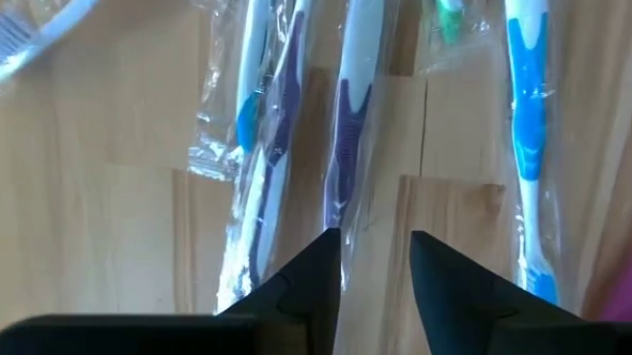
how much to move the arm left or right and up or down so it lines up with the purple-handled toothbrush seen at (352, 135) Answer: left: 7 mm and up: 29 mm
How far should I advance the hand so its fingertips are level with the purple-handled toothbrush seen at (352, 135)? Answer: 39 mm
